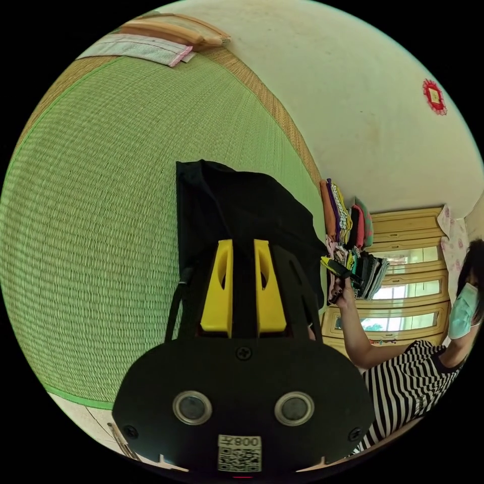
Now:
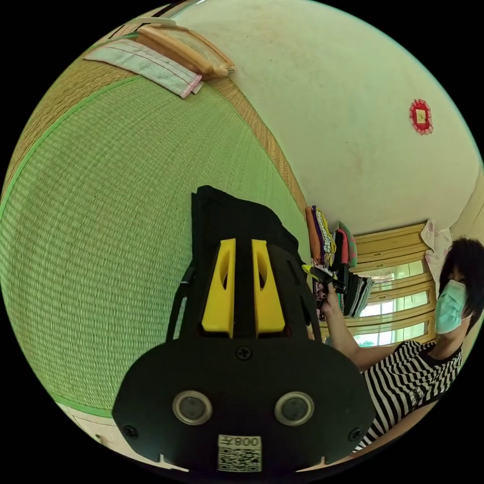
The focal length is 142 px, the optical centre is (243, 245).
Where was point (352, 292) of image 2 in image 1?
[366, 273]
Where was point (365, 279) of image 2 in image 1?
[381, 260]
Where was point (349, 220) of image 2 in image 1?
[366, 195]
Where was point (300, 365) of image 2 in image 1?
on the gripper
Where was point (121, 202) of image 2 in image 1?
[97, 171]
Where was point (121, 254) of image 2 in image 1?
[95, 227]
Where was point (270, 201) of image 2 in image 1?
[280, 170]
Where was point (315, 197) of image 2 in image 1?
[330, 169]
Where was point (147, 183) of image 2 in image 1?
[127, 148]
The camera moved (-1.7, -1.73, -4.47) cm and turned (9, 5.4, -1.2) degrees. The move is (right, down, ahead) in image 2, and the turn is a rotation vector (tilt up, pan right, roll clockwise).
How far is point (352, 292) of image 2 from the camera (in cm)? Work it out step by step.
In image 1: (366, 273)
Lens distortion: too large to triangulate
Depth: about 118.1 cm
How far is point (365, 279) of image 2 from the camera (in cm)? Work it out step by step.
In image 1: (381, 260)
Lens distortion: too large to triangulate
Depth: about 118.6 cm
